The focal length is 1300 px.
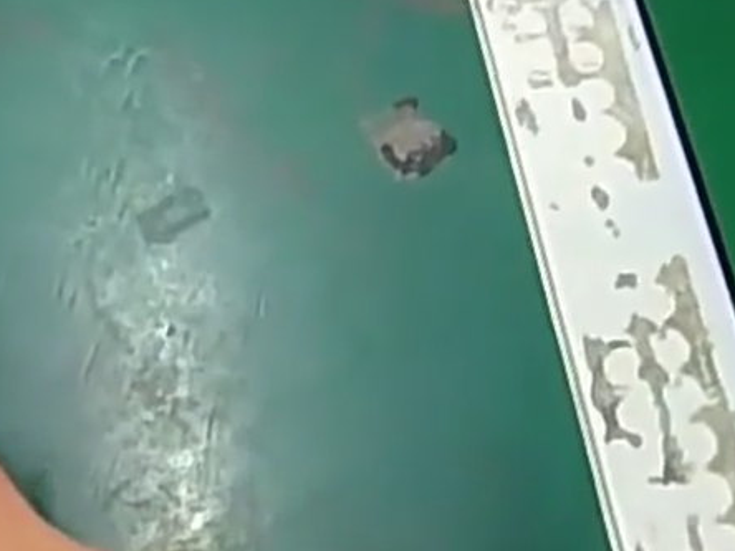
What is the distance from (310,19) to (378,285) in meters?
0.07

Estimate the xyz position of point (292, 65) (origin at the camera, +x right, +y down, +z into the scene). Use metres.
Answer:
(-0.019, -0.052, 0.318)

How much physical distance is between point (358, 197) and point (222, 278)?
37 mm

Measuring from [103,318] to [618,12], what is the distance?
0.15 m

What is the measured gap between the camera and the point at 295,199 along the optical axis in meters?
0.31

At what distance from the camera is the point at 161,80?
31.7 centimetres

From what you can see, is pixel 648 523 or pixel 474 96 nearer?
pixel 648 523

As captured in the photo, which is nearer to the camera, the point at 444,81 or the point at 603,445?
the point at 603,445

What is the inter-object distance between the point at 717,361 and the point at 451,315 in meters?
0.06

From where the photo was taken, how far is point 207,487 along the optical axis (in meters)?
0.28

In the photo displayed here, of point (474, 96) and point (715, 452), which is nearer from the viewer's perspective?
point (715, 452)

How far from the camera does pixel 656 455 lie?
28.5 cm

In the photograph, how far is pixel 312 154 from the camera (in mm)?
311

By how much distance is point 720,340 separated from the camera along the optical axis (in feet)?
0.96

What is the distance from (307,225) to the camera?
1.003 ft

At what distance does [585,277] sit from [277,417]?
0.08 metres

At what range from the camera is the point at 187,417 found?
11.42 inches

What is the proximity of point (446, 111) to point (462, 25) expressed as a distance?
2.6cm

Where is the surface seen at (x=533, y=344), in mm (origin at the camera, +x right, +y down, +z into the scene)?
(38, 16, 293)

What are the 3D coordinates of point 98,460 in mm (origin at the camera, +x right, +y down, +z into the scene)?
(-57, 39, 287)

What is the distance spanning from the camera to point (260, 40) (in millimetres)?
320
